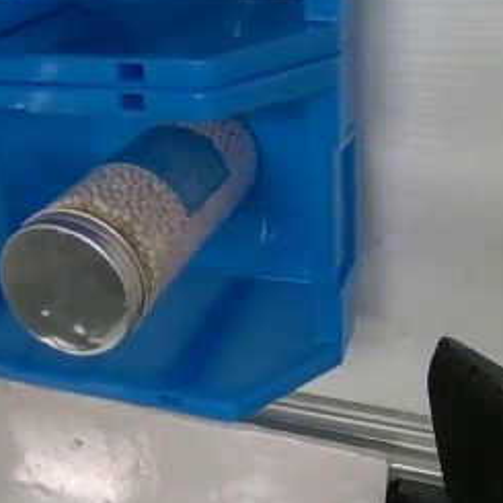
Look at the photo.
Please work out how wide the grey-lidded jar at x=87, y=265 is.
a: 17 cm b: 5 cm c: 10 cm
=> b
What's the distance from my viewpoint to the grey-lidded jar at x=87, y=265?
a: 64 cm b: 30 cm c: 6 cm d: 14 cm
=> b
